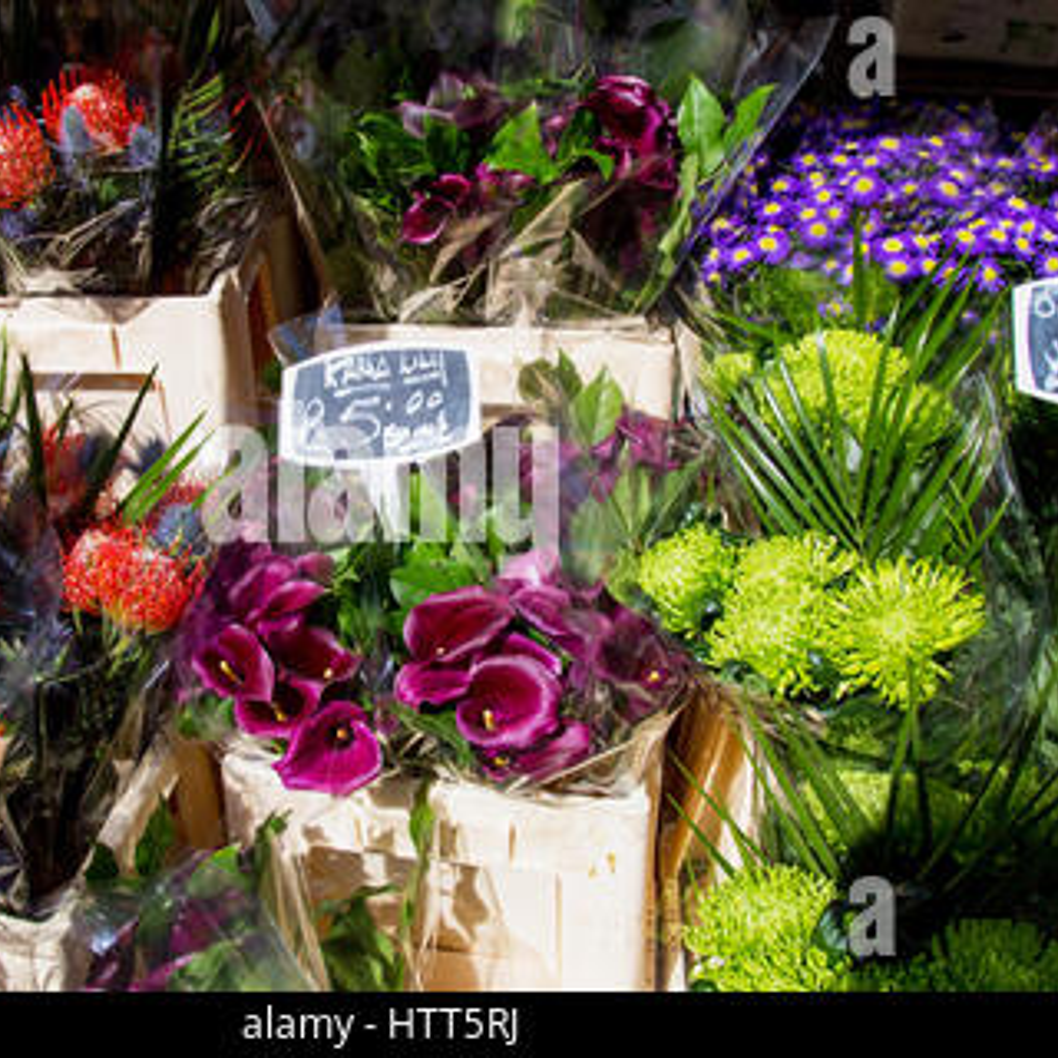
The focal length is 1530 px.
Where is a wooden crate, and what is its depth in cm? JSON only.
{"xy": [487, 871], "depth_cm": 113.2}
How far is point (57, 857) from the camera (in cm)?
105.9
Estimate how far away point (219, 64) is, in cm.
132.7
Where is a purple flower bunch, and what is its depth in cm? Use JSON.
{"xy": [537, 157], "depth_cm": 126.3}
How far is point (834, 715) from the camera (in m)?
0.967
